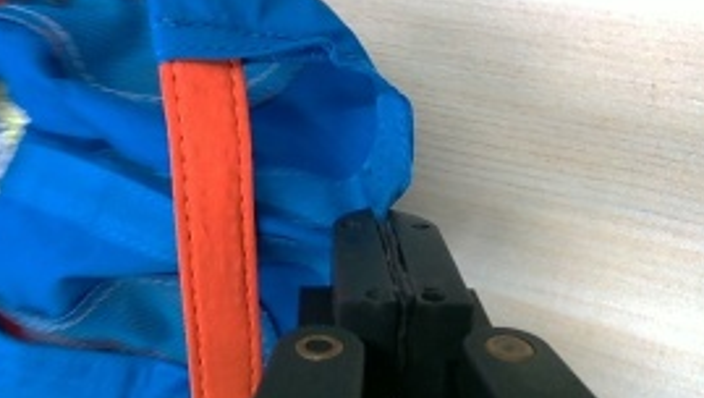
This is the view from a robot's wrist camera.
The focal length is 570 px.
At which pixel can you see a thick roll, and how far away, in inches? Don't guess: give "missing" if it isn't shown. missing
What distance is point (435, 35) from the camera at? around 6.4 inches
